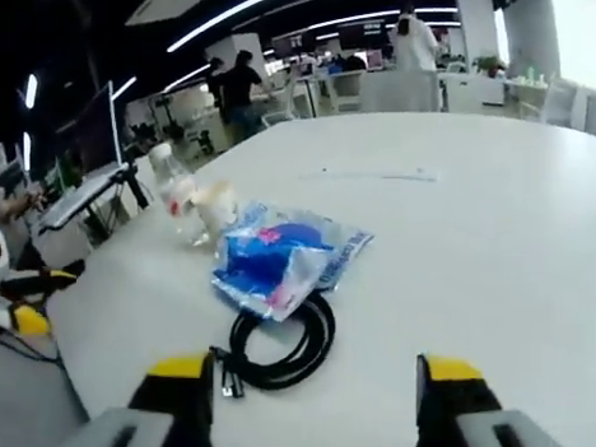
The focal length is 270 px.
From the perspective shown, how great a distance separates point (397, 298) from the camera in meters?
0.25

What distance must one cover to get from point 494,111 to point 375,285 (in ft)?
13.12

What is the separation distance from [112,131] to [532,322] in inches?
34.60

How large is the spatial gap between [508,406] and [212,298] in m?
0.34

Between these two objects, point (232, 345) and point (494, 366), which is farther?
point (232, 345)

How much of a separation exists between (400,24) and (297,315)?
2.74 meters

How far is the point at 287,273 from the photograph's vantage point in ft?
0.81

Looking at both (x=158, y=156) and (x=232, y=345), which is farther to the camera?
(x=158, y=156)

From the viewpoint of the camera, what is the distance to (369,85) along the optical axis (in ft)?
4.08

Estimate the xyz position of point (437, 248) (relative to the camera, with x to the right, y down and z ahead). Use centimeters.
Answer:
(16.7, 2.9, 28.9)

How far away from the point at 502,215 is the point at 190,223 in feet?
1.58

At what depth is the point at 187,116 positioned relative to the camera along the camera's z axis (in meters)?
5.08

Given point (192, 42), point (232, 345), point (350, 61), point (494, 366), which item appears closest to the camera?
point (494, 366)

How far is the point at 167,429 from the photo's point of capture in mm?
49

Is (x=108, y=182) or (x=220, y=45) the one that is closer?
(x=108, y=182)

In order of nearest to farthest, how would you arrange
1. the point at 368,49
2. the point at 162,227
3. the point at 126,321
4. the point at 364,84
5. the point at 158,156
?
the point at 126,321, the point at 158,156, the point at 162,227, the point at 364,84, the point at 368,49

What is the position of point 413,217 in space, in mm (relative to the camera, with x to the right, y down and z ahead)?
(163, -11, 354)

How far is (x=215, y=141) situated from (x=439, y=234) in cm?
452.5

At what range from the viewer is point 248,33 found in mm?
4726

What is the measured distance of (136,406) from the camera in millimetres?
55

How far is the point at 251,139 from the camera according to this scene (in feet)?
3.44

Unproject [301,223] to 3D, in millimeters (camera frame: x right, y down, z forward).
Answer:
(5, 0, 382)

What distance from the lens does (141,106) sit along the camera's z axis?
4.71 meters
